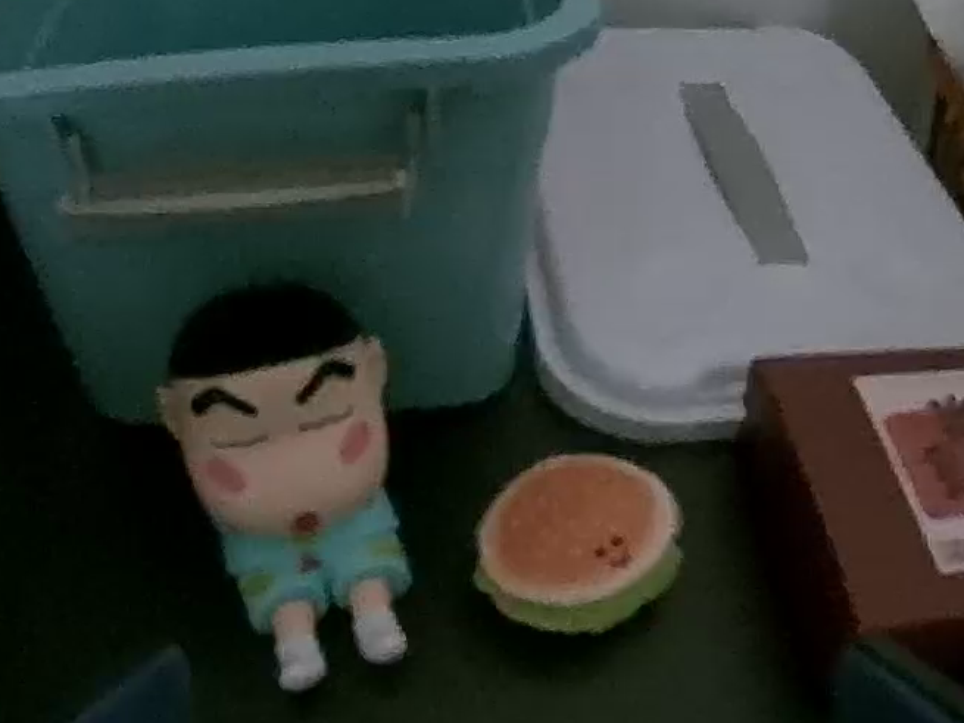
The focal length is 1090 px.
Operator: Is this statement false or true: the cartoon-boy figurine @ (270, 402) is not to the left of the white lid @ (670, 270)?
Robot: False.
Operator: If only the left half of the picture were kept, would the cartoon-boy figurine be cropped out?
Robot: No.
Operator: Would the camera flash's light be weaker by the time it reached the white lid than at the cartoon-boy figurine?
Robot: Yes.
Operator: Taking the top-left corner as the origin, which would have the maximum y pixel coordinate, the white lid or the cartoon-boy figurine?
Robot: The cartoon-boy figurine.
